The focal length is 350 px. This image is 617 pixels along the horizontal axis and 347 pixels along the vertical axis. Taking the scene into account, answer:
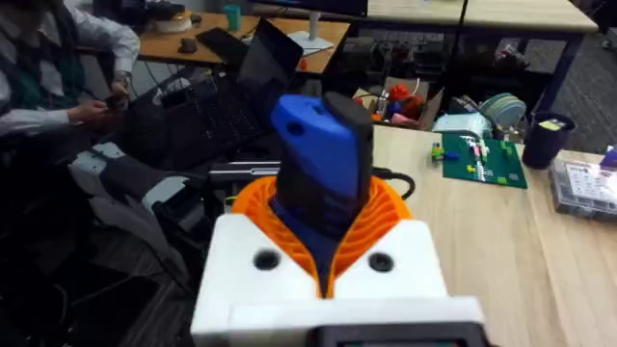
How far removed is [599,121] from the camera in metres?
2.492

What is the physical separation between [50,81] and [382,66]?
2310 millimetres

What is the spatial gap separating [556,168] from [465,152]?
0.576ft

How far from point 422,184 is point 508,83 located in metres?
1.692

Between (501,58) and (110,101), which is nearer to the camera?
(110,101)

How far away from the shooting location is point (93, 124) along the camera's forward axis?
1458 mm

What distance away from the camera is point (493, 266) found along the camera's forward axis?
0.569 metres

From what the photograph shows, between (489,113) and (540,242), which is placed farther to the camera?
(489,113)

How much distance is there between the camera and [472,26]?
191.0 centimetres

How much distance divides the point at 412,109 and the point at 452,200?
53.0 cm

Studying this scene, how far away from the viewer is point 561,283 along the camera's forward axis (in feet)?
1.773

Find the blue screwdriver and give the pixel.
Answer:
(323,153)

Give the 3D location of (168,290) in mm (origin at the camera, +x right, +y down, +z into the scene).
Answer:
(-672, 570, 1644)

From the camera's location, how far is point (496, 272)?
1.835 ft

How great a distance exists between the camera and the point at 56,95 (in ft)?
4.934

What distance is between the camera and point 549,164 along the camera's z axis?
743 millimetres

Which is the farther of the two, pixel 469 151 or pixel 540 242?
pixel 469 151

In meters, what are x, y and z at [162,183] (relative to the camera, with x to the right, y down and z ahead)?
(-0.187, 0.019, 0.440)
